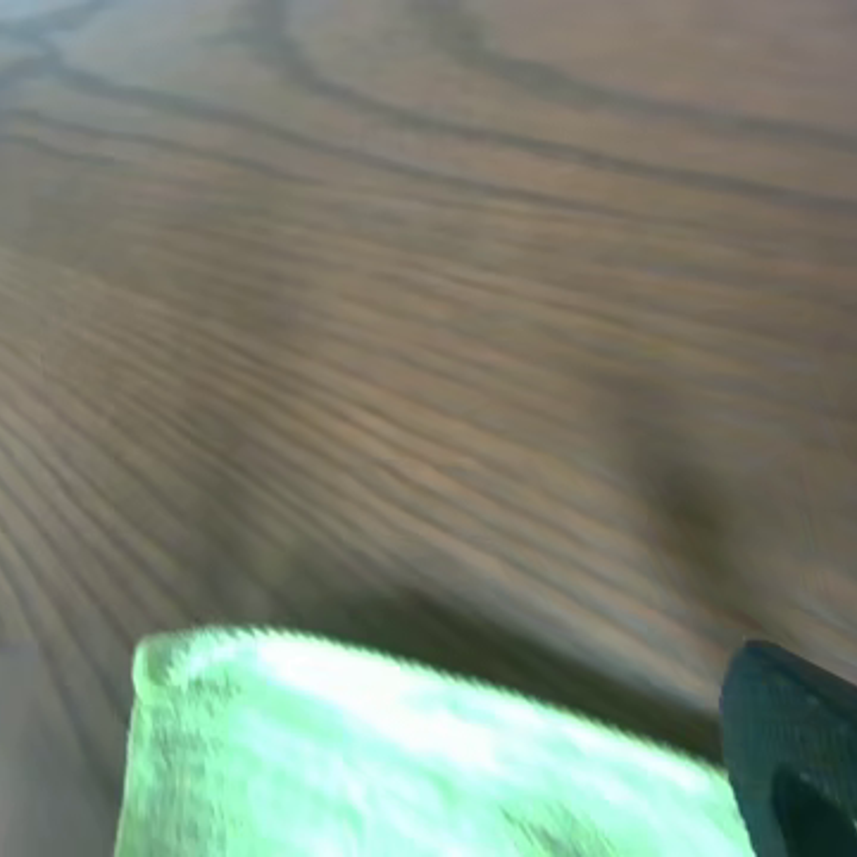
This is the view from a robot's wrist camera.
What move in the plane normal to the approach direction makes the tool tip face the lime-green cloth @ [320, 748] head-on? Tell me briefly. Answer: Translate 0.4 cm to the left and 6.2 cm down.
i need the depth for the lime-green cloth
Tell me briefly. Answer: I'd estimate 16.7 cm.
